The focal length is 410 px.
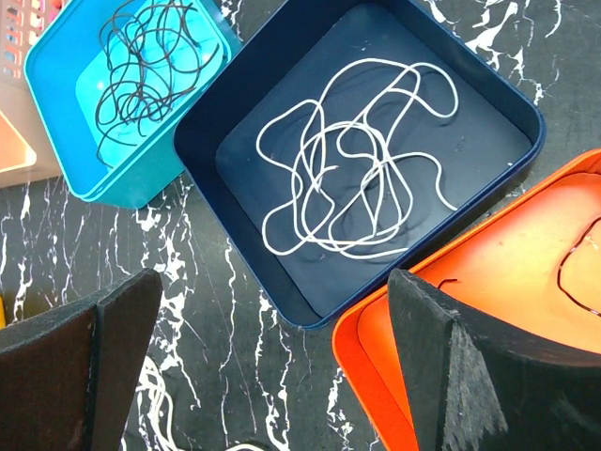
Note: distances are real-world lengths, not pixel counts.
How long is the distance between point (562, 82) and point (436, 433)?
244 millimetres

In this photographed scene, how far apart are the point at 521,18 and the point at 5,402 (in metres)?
0.325

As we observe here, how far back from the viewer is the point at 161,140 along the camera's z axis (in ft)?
1.048

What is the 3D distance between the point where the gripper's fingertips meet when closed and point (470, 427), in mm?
83

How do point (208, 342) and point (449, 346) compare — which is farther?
point (208, 342)

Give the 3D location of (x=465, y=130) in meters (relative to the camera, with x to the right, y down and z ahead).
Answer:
(0.109, -0.063, 0.272)

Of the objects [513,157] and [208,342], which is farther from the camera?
[208,342]

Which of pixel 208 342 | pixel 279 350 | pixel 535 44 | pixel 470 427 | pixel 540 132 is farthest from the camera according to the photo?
pixel 208 342

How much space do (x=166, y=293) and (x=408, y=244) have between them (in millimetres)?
217

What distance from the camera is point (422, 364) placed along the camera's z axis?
0.112 meters

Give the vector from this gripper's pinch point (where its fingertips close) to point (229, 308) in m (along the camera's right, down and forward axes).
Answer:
(-0.048, 0.049, 0.185)

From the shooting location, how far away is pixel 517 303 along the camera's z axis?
0.248 metres

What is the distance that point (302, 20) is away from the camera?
296mm

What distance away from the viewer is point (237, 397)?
12.70 inches

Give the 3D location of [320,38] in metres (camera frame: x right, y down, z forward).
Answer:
(0.016, -0.147, 0.323)

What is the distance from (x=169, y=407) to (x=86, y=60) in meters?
0.363

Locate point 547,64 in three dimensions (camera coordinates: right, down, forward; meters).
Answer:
(0.156, -0.102, 0.259)

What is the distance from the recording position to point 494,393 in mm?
74

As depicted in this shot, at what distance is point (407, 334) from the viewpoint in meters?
0.126

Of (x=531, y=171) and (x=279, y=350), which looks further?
(x=279, y=350)

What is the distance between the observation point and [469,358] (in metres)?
0.084

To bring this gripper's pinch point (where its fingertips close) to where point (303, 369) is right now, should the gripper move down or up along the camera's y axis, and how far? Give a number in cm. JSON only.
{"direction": "down", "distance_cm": 8.9}

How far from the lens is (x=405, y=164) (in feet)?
0.936

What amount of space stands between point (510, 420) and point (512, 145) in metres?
0.230

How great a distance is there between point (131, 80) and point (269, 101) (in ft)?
0.542

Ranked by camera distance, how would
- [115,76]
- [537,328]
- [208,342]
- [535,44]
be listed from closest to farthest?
1. [537,328]
2. [535,44]
3. [208,342]
4. [115,76]

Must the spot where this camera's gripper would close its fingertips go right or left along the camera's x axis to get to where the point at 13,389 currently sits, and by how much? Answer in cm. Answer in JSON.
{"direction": "left", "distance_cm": 3.9}
